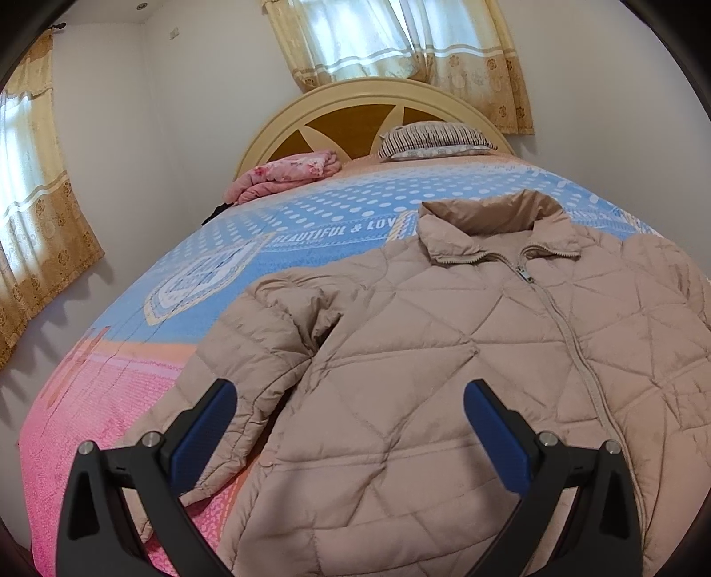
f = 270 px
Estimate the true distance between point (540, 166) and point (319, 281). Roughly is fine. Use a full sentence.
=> The Euclidean distance from point (540, 166) to point (319, 281) measures 6 feet.
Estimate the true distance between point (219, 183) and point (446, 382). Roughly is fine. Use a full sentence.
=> The Euclidean distance from point (219, 183) to point (446, 382) measures 7 feet.
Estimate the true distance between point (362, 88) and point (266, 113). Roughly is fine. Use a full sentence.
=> The Euclidean distance from point (362, 88) to point (266, 113) measures 2 feet.
